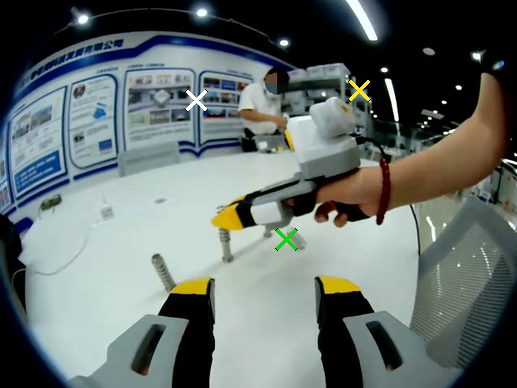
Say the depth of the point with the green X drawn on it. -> It's 29.6 centimeters away.
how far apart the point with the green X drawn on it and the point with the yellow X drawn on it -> Estimated: 364.4 centimeters.
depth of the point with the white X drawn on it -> It's roughly 190.7 centimeters from the lens.
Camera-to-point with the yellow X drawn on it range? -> Roughly 250.2 centimeters from the viewpoint.
